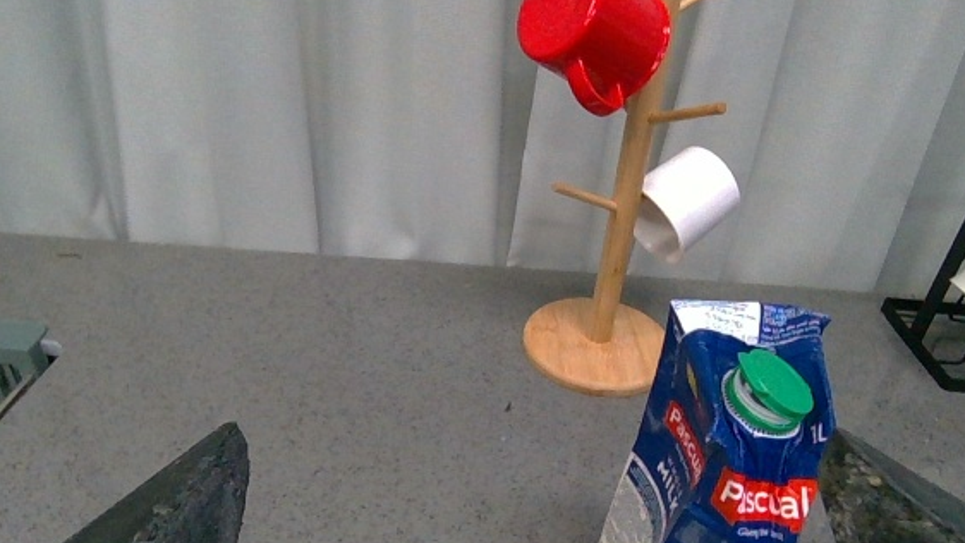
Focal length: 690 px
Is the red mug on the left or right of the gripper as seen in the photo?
Right
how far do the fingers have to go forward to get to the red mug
34.6 centimetres
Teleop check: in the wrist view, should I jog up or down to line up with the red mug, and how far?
Up: 2.1 centimetres
